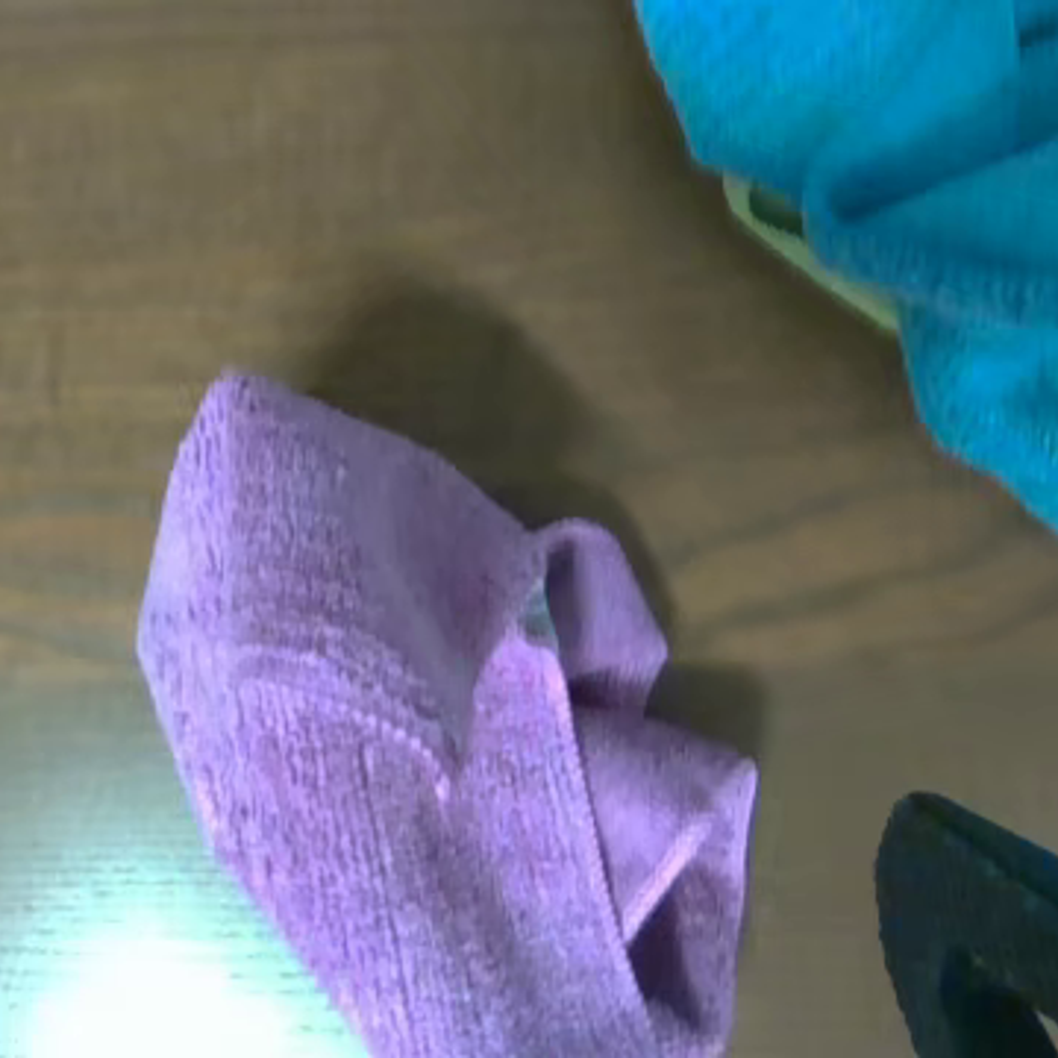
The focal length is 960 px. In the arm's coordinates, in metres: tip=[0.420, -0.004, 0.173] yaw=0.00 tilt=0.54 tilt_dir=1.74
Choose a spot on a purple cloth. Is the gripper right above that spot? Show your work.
Purple cloth: pixel (477, 833)
Where the gripper would land: (443, 764)
Offset right in the picture ≈ 0.005 m
Offset up in the picture ≈ -0.024 m
Picture right, in the arm's axes = (cos(yaw), sin(yaw)) = (cos(0.00), sin(0.00)) = (1.000, 0.000)
Picture up, in the arm's axes = (-sin(yaw), cos(yaw)) = (0.000, 1.000)
Move = offset right × picture right + offset up × picture up = 0.005 × (1.000, 0.000) + (-0.024) × (0.000, 1.000) = (0.005, -0.024) m
New position = tip + move = (0.420, -0.004) + (0.005, -0.024) = (0.425, -0.028) m
Distance to move = √(0.005² + (-0.024)²) = 0.025 m
Lined up (within 0.02 m)? 0.025 ≥ 0.02, so no
